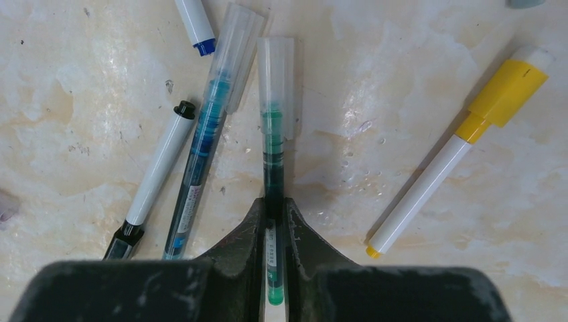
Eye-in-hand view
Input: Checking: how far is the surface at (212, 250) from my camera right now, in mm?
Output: 82 mm
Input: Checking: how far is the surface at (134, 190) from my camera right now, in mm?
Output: 154 mm
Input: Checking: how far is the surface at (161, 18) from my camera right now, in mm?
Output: 122 mm
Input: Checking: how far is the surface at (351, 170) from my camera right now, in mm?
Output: 142 mm
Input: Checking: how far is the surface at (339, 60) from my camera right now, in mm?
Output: 124 mm
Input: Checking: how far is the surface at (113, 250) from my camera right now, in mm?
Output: 153 mm
